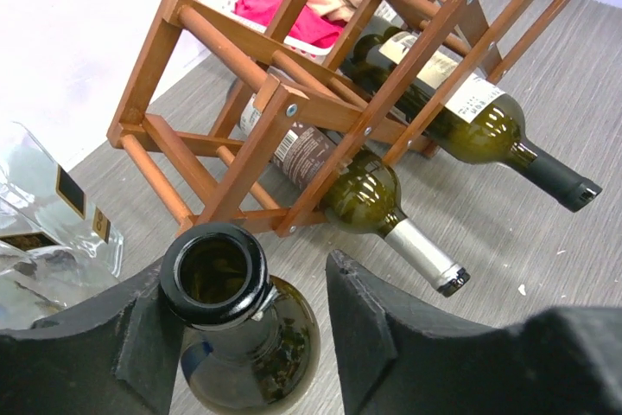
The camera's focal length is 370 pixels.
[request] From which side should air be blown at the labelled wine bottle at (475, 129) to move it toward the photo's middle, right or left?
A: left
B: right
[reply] B
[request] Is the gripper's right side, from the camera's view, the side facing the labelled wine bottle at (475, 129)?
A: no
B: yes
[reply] B
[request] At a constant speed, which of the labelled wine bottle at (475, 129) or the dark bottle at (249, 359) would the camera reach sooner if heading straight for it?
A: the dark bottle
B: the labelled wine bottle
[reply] A
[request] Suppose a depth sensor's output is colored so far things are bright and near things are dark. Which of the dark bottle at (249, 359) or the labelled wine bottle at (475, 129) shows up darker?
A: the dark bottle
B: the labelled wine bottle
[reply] A
